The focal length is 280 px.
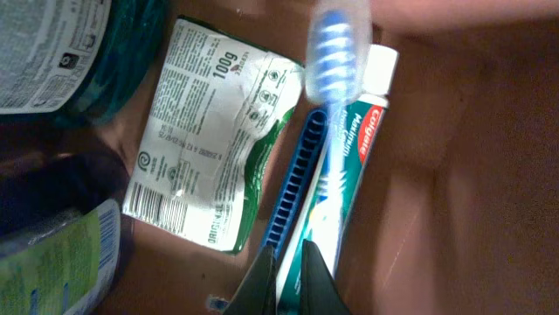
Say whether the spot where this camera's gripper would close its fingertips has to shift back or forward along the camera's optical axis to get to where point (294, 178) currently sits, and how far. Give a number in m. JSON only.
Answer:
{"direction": "forward", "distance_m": 0.034}

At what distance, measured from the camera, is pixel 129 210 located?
12.1 cm

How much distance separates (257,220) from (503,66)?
0.435 feet

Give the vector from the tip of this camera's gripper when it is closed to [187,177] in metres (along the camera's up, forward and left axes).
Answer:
(0.027, 0.017, 0.035)

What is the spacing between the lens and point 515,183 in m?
0.095

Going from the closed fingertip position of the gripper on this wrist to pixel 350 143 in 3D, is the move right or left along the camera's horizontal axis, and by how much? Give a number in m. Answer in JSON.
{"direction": "right", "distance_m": 0.030}

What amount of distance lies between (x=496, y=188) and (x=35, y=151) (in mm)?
198

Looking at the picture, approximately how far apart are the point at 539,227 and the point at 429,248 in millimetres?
56

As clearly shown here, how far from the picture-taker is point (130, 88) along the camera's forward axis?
129mm

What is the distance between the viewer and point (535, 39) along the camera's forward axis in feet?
0.299

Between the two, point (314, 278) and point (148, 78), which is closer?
point (314, 278)

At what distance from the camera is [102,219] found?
124 millimetres

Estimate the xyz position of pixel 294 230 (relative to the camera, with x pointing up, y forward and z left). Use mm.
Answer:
(-34, 132, -8)

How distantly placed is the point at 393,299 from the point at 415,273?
2.4 centimetres

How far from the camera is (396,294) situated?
0.149 metres

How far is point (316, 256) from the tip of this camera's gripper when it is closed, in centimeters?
1.8

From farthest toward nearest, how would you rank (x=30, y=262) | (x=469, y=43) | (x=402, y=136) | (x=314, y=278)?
1. (x=402, y=136)
2. (x=469, y=43)
3. (x=30, y=262)
4. (x=314, y=278)

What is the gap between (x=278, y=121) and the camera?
0.117 m

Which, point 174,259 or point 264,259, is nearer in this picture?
point 264,259

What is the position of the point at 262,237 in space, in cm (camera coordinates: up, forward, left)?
(-4.1, 14.3, 0.7)

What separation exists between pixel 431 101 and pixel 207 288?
15.4 cm

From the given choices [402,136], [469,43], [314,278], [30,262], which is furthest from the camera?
[402,136]

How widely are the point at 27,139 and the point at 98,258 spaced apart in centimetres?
6.4

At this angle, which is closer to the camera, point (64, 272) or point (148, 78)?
point (64, 272)

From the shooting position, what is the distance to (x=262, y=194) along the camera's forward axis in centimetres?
14.6

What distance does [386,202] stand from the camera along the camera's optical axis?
0.145 m

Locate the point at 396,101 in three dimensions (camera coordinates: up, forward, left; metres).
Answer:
(0.026, 0.136, -0.057)
